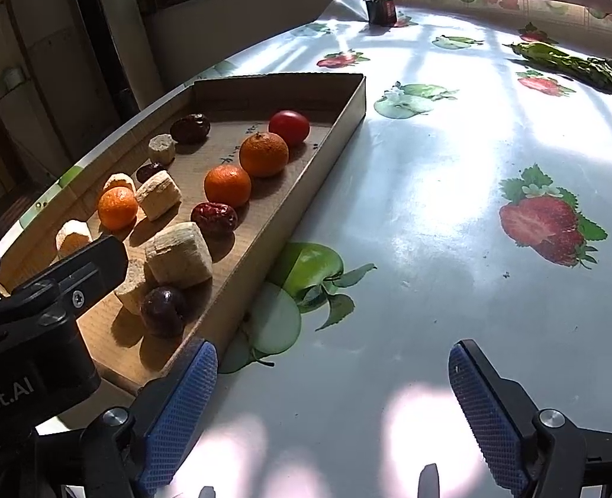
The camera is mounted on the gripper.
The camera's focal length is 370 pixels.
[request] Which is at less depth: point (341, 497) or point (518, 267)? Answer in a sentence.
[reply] Point (341, 497) is closest.
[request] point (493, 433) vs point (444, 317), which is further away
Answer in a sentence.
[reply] Point (444, 317) is more distant.
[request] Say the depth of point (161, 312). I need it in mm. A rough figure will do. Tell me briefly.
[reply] Somewhere near 168mm.
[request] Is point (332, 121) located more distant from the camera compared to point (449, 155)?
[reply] Yes
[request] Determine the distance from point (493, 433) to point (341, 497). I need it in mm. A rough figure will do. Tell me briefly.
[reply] Around 71mm, point to point.
